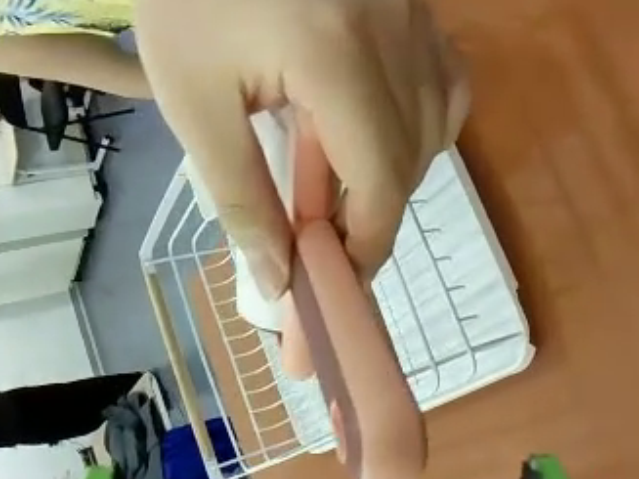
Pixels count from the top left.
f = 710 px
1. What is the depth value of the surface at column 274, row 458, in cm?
Around 95.5 centimeters.
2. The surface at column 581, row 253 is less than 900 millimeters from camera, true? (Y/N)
Y.
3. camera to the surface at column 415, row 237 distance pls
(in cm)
Around 62.5 centimeters.
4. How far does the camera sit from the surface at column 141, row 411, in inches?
Around 74.2 inches.
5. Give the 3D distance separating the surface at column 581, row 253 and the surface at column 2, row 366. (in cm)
Around 528.8 centimeters.
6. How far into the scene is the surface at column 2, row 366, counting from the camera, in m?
Around 4.988 meters.
